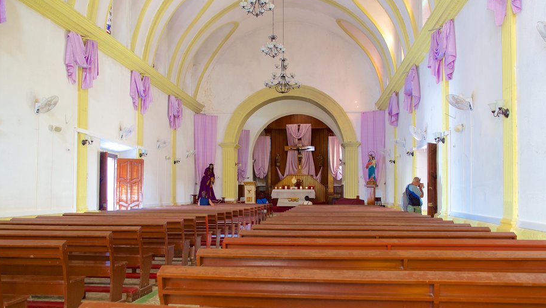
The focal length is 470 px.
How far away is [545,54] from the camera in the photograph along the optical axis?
5.34 m

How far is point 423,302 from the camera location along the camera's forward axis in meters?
1.98

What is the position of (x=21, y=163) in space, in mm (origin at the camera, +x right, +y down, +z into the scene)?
(-4454, 169, 8465)

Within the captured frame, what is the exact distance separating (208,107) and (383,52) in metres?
7.61

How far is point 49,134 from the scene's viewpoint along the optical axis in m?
9.30

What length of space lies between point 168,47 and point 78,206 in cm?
764

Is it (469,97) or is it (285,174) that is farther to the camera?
(285,174)

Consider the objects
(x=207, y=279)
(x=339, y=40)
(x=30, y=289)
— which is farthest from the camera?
(x=339, y=40)

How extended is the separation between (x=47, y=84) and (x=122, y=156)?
16.2ft

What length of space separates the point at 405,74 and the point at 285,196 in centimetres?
1215

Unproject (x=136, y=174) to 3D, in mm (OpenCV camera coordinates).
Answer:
(-3764, 561, 13108)

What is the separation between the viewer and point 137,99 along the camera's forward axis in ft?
44.8

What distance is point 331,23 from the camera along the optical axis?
18418mm

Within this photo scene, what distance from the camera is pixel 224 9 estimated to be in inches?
656

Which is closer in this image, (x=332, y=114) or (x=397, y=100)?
(x=397, y=100)

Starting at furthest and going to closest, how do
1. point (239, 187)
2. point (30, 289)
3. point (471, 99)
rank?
1. point (239, 187)
2. point (471, 99)
3. point (30, 289)

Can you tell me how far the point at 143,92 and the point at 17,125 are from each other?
5.71 meters

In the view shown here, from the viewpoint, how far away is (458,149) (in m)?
8.79

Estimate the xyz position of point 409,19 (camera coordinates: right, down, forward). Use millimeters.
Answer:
(3553, -3499, 12228)

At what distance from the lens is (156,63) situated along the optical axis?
51.8 feet

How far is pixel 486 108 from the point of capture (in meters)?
7.37

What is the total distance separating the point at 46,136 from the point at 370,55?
1287 centimetres

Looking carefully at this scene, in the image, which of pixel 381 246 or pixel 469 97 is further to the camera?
pixel 469 97
